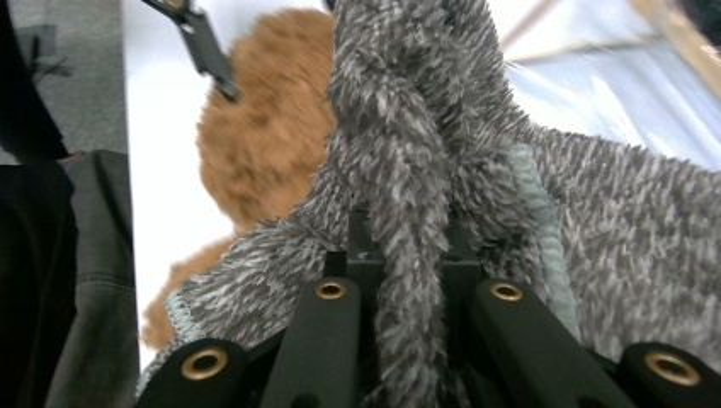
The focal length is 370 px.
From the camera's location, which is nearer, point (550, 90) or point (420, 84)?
point (420, 84)

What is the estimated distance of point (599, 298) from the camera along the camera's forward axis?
96 millimetres

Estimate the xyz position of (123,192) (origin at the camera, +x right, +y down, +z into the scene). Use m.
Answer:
(-0.235, -0.011, 0.364)

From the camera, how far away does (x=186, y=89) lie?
29.4cm

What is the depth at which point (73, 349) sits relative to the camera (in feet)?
0.896

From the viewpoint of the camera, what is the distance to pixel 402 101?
82 millimetres

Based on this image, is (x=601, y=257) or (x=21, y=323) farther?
(x=21, y=323)

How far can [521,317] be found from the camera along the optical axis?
63mm

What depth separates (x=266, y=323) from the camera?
0.296 ft

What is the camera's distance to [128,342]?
0.300 m

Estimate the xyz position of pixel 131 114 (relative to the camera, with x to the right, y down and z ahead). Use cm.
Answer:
(-17.3, -6.8, 27.8)

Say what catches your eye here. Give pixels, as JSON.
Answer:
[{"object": "bear", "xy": [264, 128]}, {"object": "grey garment", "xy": [613, 221]}]

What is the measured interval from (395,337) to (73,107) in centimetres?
133.9

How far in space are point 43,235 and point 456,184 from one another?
35.8 cm

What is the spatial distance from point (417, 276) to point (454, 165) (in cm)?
3.4

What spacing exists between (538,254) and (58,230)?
1.234 feet

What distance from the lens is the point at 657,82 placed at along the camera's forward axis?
348 millimetres

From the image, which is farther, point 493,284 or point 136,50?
point 136,50
